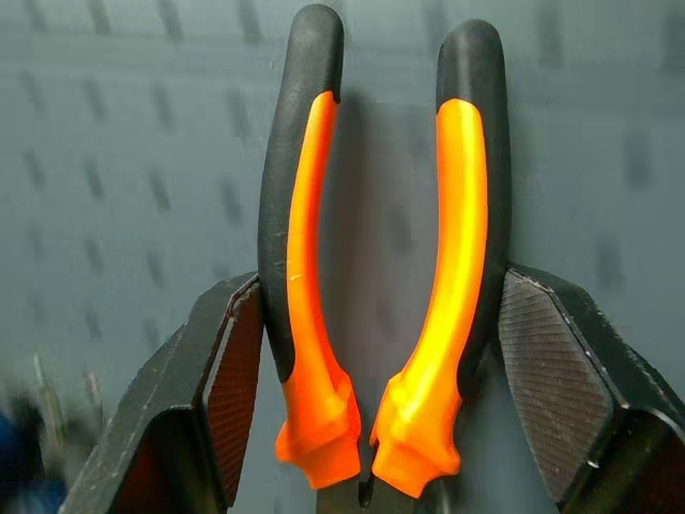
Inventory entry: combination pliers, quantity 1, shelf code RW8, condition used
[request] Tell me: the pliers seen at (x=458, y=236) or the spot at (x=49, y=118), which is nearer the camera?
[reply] The closer one is the pliers seen at (x=458, y=236).
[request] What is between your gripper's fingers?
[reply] a pair of pliers
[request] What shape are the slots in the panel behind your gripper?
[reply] small and rectangular
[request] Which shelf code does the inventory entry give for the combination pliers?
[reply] RW8
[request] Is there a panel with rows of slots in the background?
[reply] yes
